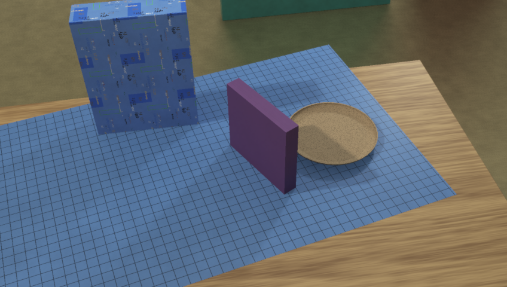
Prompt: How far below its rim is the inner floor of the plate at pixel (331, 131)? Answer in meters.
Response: 0.009

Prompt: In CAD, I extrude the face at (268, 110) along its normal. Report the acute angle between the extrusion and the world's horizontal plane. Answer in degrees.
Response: 90

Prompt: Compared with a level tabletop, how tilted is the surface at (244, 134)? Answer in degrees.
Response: 90

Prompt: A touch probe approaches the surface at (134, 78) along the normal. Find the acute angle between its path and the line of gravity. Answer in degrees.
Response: 90

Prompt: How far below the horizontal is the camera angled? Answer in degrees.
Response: 44

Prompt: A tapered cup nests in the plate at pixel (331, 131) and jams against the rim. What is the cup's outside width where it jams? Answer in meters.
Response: 0.147

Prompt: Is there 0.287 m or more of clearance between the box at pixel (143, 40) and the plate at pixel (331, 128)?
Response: no

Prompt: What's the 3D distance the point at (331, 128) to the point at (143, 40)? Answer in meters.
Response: 0.340

